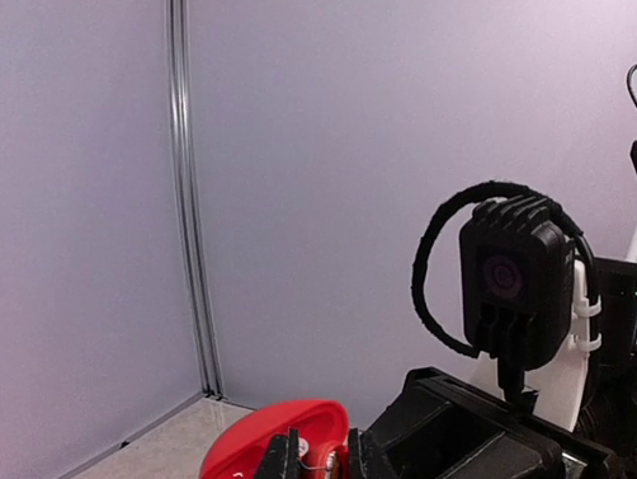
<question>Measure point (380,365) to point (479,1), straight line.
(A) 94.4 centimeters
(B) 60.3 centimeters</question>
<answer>B</answer>
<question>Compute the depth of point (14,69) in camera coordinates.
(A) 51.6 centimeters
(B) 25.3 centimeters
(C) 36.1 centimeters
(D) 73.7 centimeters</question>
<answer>A</answer>
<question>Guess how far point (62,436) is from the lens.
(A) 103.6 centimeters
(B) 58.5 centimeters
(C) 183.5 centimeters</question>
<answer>B</answer>
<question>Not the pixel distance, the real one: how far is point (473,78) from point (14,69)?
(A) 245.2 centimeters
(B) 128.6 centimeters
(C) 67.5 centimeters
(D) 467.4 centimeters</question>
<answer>C</answer>
